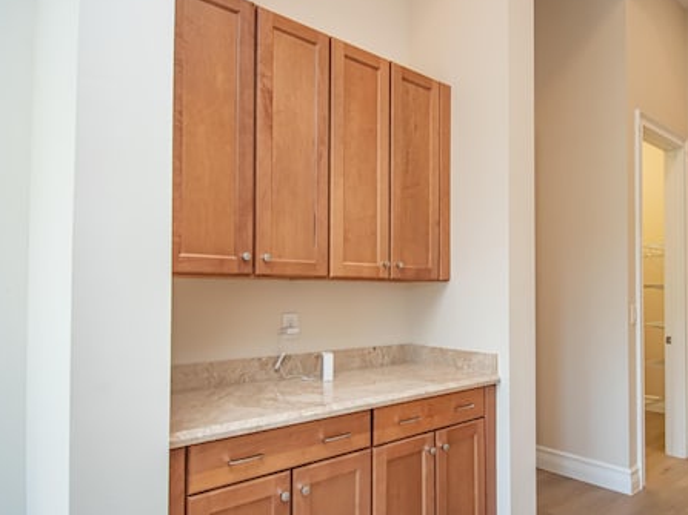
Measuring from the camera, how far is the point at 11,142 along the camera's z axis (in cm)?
214

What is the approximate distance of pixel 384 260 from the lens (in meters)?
2.29

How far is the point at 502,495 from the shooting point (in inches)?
87.4

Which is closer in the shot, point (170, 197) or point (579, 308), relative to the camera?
point (170, 197)

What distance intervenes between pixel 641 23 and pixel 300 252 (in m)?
2.92

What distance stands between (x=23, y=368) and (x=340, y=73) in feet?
5.64

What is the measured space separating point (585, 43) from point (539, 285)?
65.7 inches

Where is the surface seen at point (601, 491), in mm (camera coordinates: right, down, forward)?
(1622, 1478, 2998)

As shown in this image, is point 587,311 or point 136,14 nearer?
point 136,14

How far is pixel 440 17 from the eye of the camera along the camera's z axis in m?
2.69

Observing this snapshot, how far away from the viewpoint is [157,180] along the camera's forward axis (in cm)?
150

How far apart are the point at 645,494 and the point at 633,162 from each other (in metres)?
2.10

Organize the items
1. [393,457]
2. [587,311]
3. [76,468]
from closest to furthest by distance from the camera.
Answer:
[76,468], [393,457], [587,311]

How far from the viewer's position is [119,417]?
1.39m

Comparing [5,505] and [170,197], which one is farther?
[5,505]

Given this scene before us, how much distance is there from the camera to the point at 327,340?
8.26 feet

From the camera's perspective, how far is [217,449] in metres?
1.52

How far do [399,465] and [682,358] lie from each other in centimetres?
272

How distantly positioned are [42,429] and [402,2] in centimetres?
263

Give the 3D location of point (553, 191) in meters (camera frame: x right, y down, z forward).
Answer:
(1.49, -0.47, 3.51)

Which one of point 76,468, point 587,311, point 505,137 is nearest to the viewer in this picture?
point 76,468

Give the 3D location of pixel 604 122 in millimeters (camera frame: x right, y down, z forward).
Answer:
(1699, -884, 3202)

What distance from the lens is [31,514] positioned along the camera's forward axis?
1.97m
